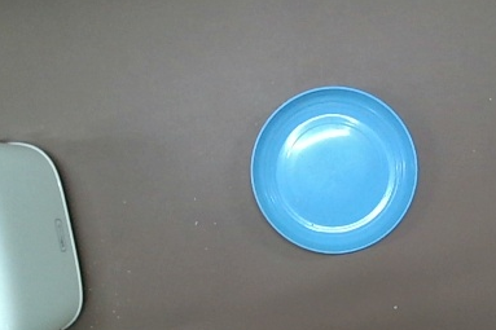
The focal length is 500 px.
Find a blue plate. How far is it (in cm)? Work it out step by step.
Pixel: (336, 159)
Edge pixels: (334, 87), (334, 253)
Size in pixels = 253 - 87 = 166 px
Physical size: about 19.9 cm
Depth = focal length * physical size / size in pixels = 500 * 19.9 / 166 = 59.9 cm
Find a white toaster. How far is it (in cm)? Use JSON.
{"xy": [1, 189], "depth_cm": 48.0}
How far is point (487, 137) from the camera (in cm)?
62.6
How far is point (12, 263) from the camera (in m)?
0.474
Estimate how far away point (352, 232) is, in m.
0.617
